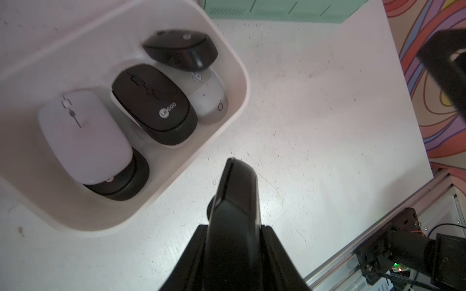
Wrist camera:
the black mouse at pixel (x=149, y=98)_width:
0.060 meters
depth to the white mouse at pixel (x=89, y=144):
0.169 meters
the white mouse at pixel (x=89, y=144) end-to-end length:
0.108 meters
